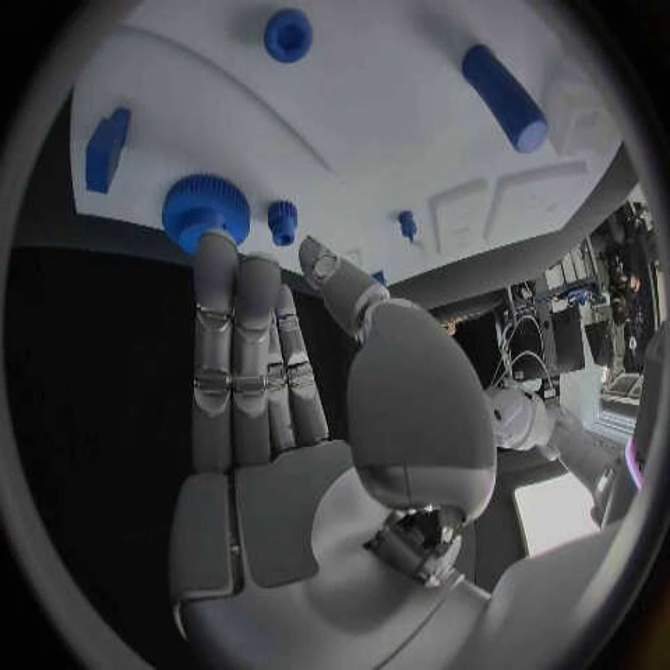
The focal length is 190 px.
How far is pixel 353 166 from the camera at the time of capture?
0.306ft

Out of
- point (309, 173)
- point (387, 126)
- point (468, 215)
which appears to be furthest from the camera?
point (468, 215)

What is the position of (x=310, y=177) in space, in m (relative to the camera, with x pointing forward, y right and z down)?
(0.102, -0.012, -0.078)

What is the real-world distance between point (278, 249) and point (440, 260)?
0.226 metres

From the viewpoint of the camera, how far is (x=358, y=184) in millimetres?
112

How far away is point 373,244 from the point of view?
7.44 inches

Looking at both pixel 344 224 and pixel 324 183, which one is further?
pixel 344 224

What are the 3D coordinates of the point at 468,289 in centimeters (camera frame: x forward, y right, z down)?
(45.5, 40.1, -10.4)

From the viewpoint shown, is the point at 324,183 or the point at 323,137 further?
the point at 324,183

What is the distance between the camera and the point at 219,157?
2.91 inches

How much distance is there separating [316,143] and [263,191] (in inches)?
1.88

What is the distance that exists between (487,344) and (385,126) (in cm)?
285.0

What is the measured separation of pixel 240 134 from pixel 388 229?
14.0 cm

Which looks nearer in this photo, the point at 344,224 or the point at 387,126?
the point at 387,126

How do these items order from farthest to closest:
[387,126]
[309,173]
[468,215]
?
1. [468,215]
2. [309,173]
3. [387,126]

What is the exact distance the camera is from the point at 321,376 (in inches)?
35.67

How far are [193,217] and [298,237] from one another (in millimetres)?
90

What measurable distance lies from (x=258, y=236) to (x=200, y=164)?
7.4cm

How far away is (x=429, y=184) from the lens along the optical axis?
11.2cm

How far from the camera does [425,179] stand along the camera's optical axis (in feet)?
0.351

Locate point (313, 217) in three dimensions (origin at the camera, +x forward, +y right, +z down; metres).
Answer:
(0.137, -0.013, -0.073)

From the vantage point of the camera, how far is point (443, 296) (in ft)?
1.597

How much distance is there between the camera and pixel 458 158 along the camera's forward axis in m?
0.086
